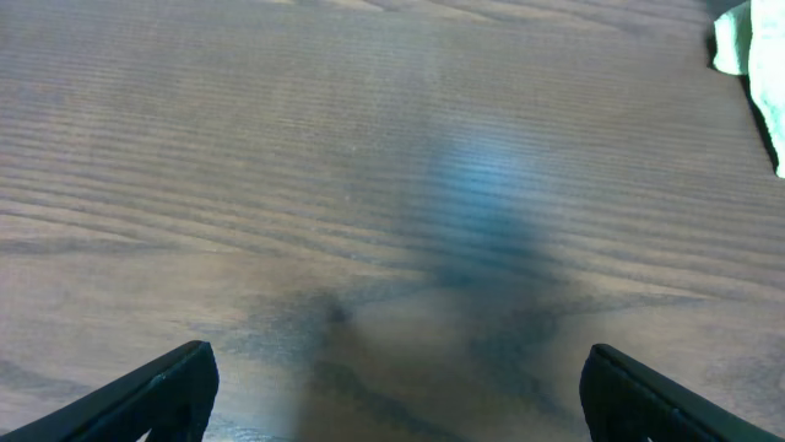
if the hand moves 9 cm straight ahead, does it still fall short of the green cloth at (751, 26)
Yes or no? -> yes
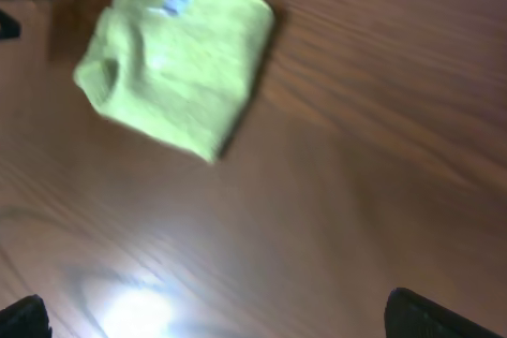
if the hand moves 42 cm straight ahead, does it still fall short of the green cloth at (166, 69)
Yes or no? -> no
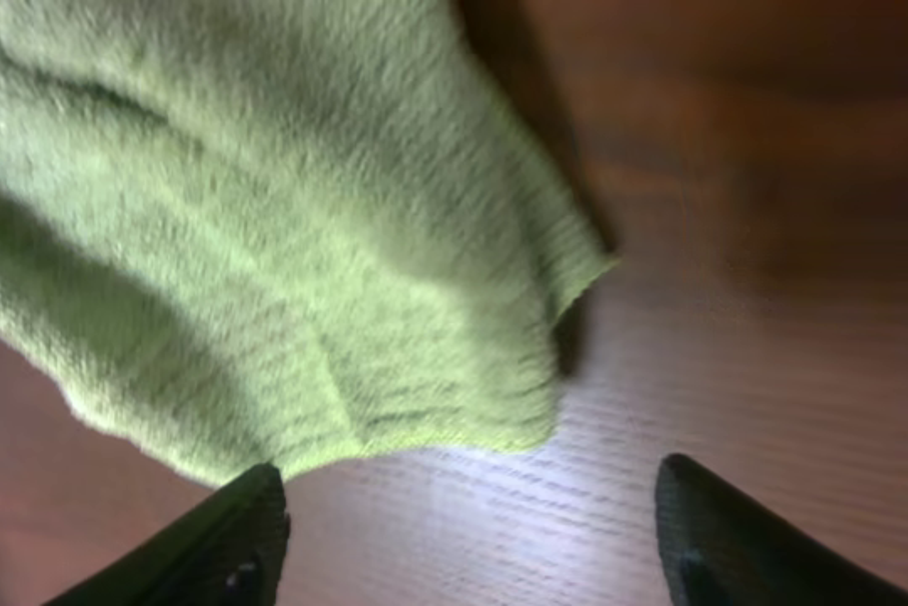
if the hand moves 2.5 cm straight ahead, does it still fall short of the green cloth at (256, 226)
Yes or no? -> yes
